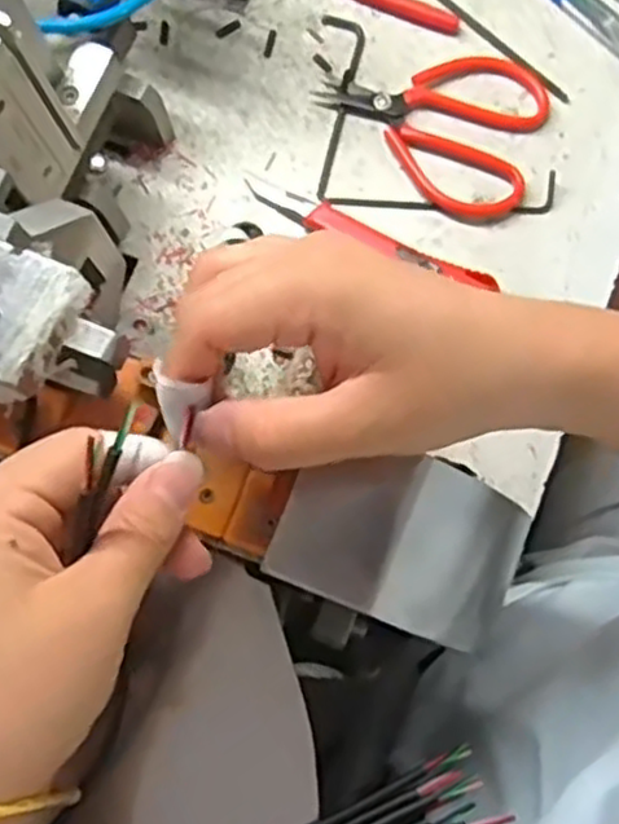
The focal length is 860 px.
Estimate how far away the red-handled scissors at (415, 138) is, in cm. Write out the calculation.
Edge pixels: (317, 102), (550, 102)
Actual size across the view ≈ 13.1 cm
Apparent size = 550 - 317 = 233 px
Distance from the camera = focal length × actual size / apparent size = 860 × 13.1 / 233 = 48.4 cm
